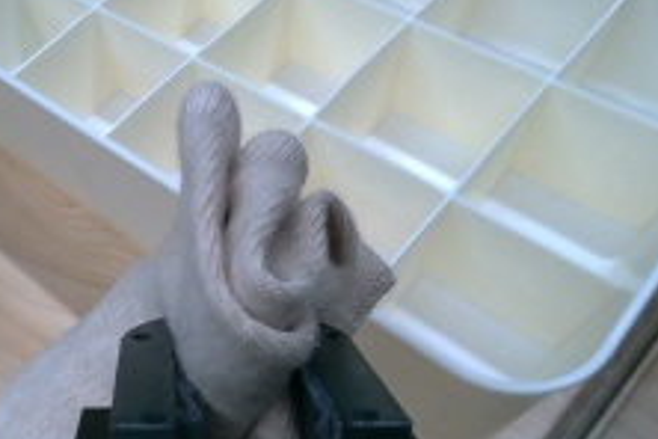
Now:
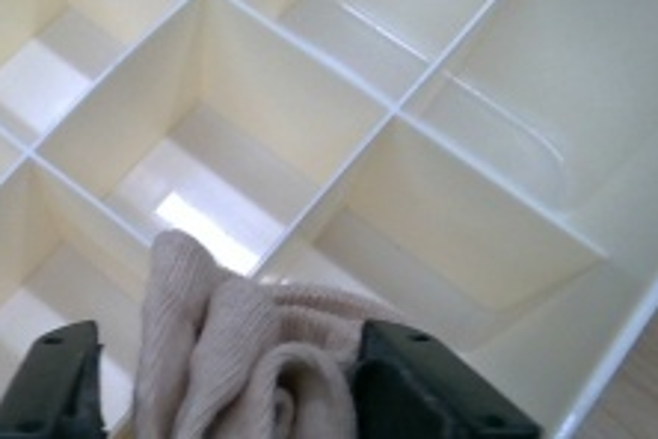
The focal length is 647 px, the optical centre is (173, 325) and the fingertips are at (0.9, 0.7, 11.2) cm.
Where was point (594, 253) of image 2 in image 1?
out of view
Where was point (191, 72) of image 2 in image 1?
[391, 90]
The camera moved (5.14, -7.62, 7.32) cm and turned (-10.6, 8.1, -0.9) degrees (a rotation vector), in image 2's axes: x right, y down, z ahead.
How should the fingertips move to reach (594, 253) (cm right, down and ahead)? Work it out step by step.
Same point in image 1: out of view, so can't triangulate
Depth by eye ≈ 14.1 cm
Right of the camera = (x - centre x) × depth / focal length = (594 - 173) × 14.1 / 647 = 9.2 cm
Down from the camera = (y - centre y) × depth / focal length = (253 - 325) × 14.1 / 647 = -1.6 cm
From the fingertips = (right, down, depth) - fingertips = (9.2, -1.6, 14.1) - (0.9, 0.7, 11.2) = (8.3, -2.3, 2.9) cm
Between the fingers? no
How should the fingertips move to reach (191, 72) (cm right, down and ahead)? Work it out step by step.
Same point in image 1: (391, 90)
Lens distortion: small
With the camera's turn undone = (391, 90) rotated by (10.6, -8.1, 0.9) degrees = (312, -41)
Disparity in x = 312 - 191 = 121 px
Pixels from centre = 312 - 173 = 139 px
Depth = (focal length × move right - pixels from centre × move ahead) / disparity = (647 × 5.14 - 139 × 7.32) / 121 = (3325.58 - 1017.48) / 121 = 2308.1 / 121 = 19.1 cm
Right of the camera = (x - centre x) × depth / focal length = (191 - 173) × 19.1 / 647 = 0.5 cm
Down from the camera = (y - centre y) × depth / focal length = (72 - 325) × 19.1 / 647 = -7.5 cm
From the fingertips = (right, down, depth) - fingertips = (0.5, -7.5, 19.1) - (0.9, 0.7, 11.2) = (-0.4, -8.2, 7.9) cm
Between the fingers? no
